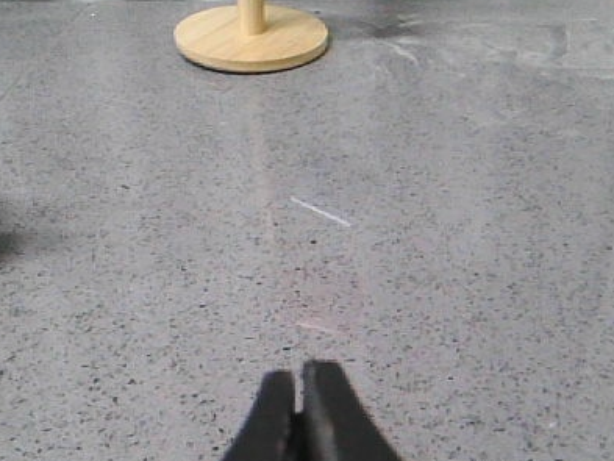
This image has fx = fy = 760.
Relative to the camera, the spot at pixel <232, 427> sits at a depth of 286 mm.
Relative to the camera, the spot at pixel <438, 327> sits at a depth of 331 mm.
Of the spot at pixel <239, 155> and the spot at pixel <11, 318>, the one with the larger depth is the spot at pixel <239, 155>.
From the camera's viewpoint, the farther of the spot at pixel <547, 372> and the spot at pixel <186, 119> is the spot at pixel <186, 119>.
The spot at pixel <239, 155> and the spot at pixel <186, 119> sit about 66 mm from each other.
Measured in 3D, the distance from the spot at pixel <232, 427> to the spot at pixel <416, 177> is 206 mm.
